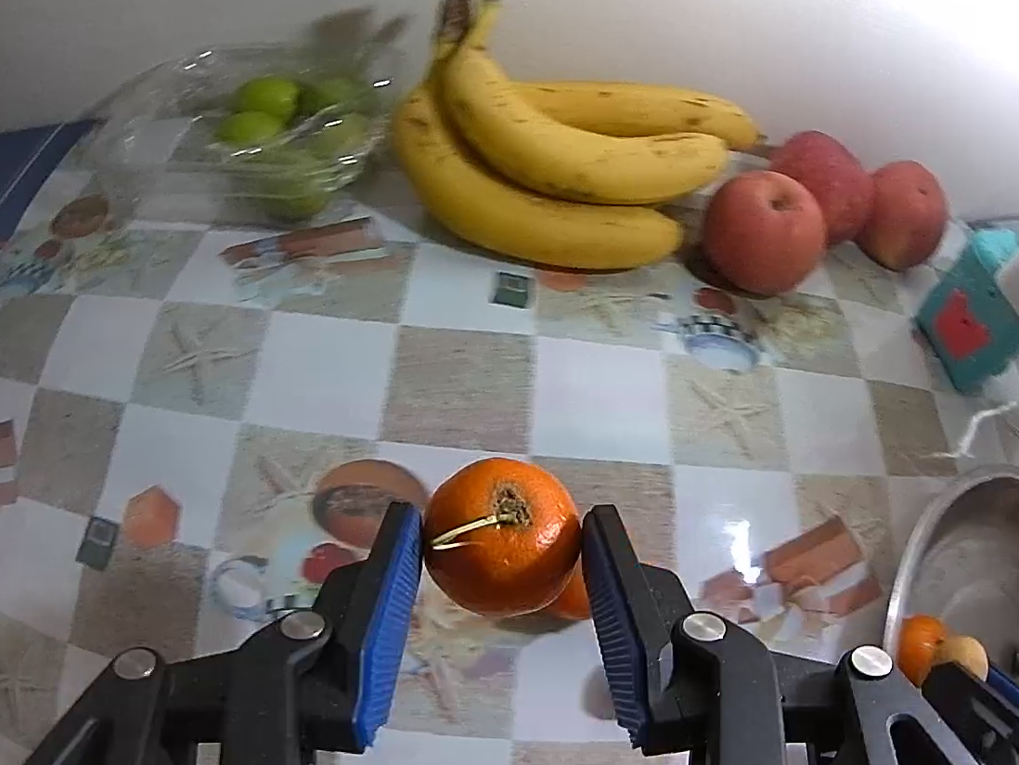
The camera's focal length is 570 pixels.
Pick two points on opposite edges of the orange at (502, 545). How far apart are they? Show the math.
Physical size ≈ 3.6 cm
Edges: (496, 457), (508, 617)
Size in the image = √((508 - 496)² + (617 - 457)²) = 160 px
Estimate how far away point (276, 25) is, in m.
0.335
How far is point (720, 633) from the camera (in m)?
0.074
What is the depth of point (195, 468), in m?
0.234
